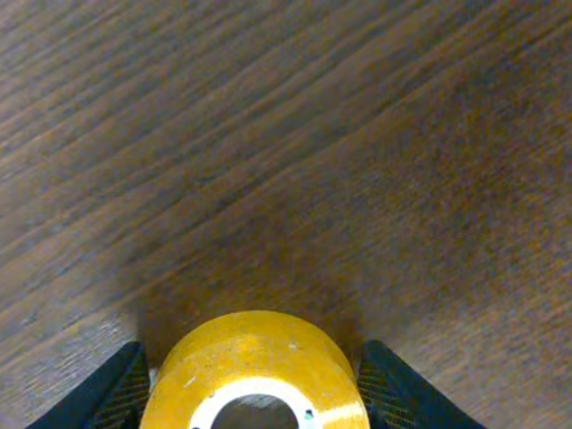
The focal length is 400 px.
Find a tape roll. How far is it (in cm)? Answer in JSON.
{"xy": [256, 352], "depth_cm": 8.3}
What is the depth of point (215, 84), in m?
0.094
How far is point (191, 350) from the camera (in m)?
0.087
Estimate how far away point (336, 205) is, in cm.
9.8
